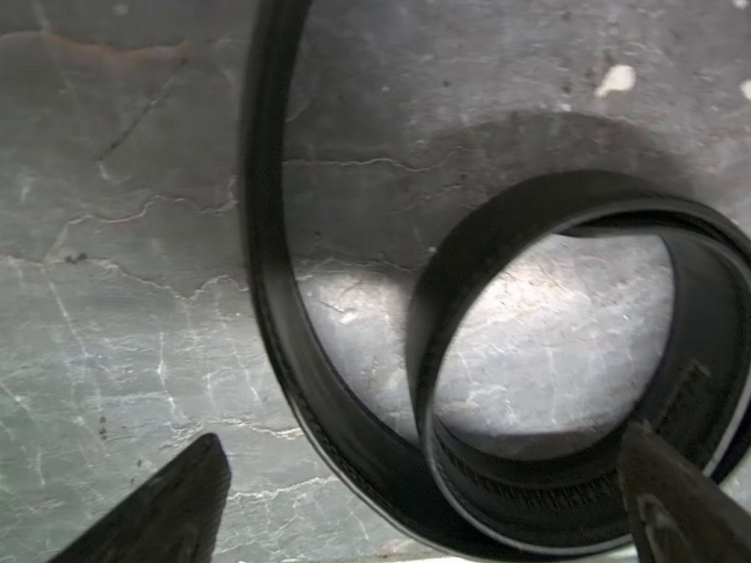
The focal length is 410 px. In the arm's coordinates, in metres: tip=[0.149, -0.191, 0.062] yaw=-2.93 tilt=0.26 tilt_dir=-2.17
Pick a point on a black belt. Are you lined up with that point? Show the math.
Black belt: at (472, 502)
Where the gripper would land: (397, 346)
Gap right in the image ≈ 0.022 m
Gap up in the image ≈ -0.045 m
Image right, in the arm's axes = (cos(yaw), sin(yaw)) = (cos(-2.93), sin(-2.93)) = (-0.978, -0.210)
Image up, in the arm's axes = (-sin(yaw), cos(yaw)) = (0.210, -0.978)
Move = gap right * image right + gap up * image up = 0.022 * (-0.978, -0.210) + (-0.045) * (0.210, -0.978) = (-0.031, 0.039) m
New position = tip + move = (0.149, -0.191) + (-0.031, 0.039) = (0.118, -0.152) m
Distance to move = sqrt((-0.031)^2 + 0.039^2) = 0.050 m
Lined up (within 0.02 m)? 0.050 >= 0.02, so no
